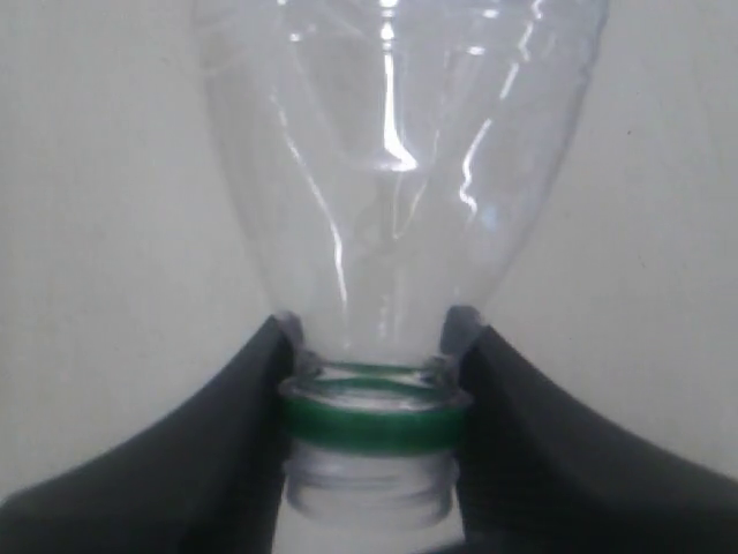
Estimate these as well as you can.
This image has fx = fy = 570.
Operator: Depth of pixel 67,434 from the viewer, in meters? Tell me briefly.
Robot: Roughly 0.266 m.
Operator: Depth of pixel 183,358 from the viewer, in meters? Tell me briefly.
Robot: Roughly 0.268 m.
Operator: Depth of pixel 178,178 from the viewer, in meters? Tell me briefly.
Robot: Roughly 0.280 m.
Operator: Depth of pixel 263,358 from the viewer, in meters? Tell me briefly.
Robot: Roughly 0.104 m.
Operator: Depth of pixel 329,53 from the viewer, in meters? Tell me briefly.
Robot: Roughly 0.289 m.
